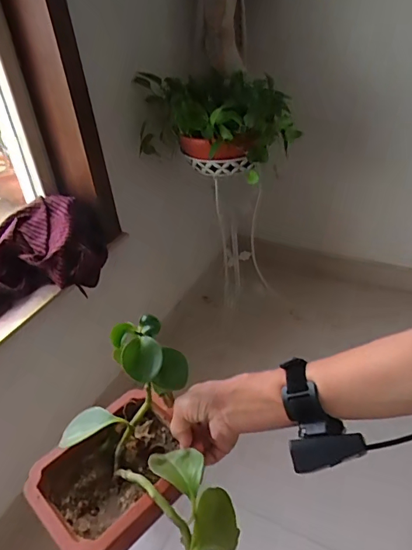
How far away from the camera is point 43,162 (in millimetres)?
1225

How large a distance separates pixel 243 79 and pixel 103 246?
65.2 cm

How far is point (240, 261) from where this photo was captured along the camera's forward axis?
68.57 inches

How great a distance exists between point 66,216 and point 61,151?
0.200m

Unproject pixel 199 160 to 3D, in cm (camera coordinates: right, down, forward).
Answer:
(-1.9, -35.0, 134.9)

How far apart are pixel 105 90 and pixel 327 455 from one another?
1175 mm

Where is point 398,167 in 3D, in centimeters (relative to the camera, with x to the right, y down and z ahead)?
(37.4, -20.8, 85.6)

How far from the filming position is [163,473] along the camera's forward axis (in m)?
0.454

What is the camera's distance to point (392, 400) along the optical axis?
1.264 ft

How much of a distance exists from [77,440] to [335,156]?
674 millimetres

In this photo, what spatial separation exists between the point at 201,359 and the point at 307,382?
1.511 metres

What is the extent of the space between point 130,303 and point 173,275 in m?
0.196

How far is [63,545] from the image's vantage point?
0.430 metres

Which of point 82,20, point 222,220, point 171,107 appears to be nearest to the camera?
point 82,20

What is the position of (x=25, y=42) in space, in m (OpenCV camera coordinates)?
(-0.433, -0.558, 1.059)

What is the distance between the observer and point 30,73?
1.109m

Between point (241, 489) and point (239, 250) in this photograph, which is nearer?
point (241, 489)

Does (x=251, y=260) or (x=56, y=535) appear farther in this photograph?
(x=251, y=260)

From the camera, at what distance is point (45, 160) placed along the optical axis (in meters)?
1.236

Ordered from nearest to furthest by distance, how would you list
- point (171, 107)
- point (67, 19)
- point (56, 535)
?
point (56, 535) < point (67, 19) < point (171, 107)

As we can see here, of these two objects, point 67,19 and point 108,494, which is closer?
point 108,494

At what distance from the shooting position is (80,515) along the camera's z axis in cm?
47.8

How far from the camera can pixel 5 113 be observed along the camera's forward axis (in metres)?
1.219
